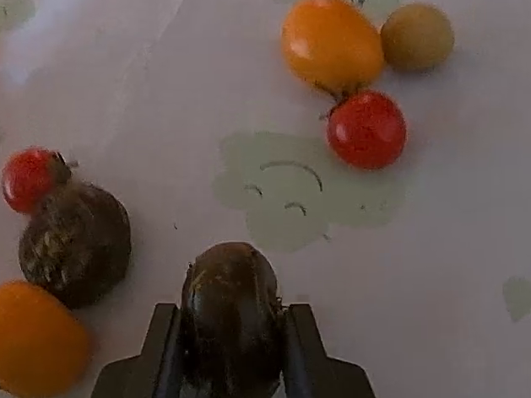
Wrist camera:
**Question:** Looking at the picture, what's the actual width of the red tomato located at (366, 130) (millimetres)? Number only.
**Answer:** 25

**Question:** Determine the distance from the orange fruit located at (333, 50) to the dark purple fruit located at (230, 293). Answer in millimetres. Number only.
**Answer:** 99

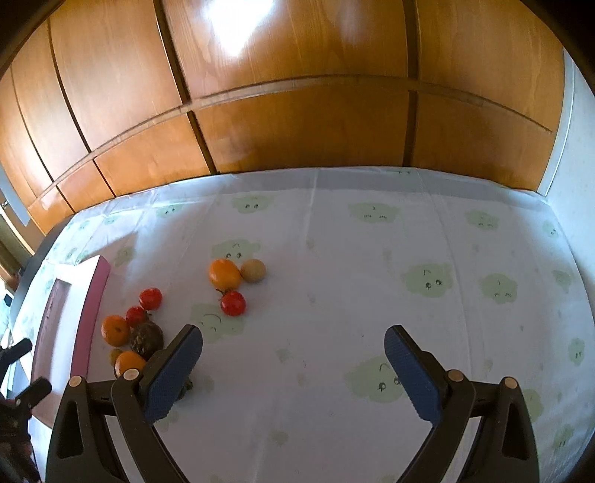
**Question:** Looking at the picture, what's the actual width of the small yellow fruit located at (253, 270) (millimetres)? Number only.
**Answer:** 28

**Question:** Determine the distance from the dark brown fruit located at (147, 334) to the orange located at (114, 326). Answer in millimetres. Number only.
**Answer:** 54

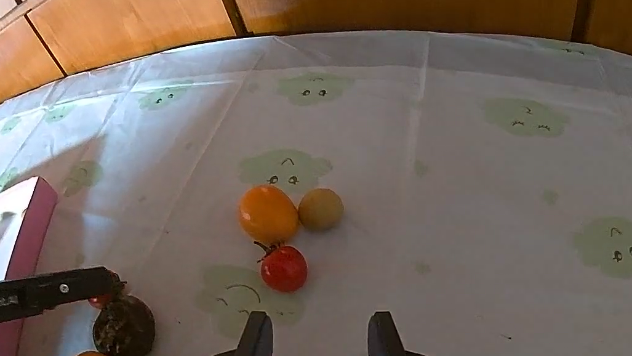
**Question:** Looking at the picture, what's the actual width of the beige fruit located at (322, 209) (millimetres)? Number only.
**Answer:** 27

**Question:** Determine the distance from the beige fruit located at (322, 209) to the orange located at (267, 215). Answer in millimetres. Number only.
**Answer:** 32

